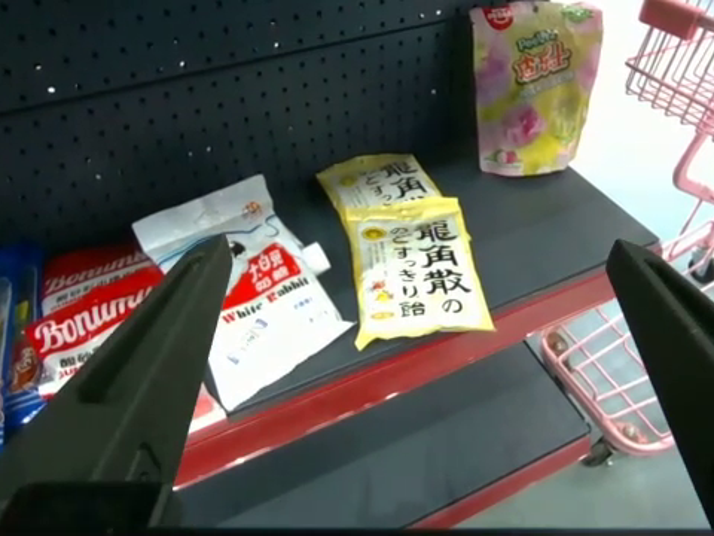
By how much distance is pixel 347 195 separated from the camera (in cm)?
59.6

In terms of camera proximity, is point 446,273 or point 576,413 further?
point 576,413

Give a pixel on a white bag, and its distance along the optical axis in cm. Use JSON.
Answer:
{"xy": [246, 291], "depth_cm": 47.2}

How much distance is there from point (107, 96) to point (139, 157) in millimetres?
71

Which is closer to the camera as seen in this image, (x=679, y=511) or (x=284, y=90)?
(x=284, y=90)

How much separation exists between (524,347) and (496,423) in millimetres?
168

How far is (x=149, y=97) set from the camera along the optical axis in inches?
20.06

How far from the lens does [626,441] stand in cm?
76.6

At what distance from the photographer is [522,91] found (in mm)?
582

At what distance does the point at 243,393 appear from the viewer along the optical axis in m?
0.434

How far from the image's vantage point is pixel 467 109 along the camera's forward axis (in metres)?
0.654

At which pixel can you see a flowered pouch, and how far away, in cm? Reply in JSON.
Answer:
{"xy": [536, 82], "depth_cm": 58.1}

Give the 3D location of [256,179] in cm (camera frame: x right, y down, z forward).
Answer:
(-10.7, -9.5, 53.7)

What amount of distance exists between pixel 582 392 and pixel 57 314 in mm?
776

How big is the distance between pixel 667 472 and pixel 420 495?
1.612 feet

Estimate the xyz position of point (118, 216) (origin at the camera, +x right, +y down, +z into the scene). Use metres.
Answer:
(-0.275, -0.059, 0.582)

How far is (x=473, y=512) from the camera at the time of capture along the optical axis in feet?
2.552

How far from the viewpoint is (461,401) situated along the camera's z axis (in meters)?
0.848

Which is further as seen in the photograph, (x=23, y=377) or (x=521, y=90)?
(x=521, y=90)
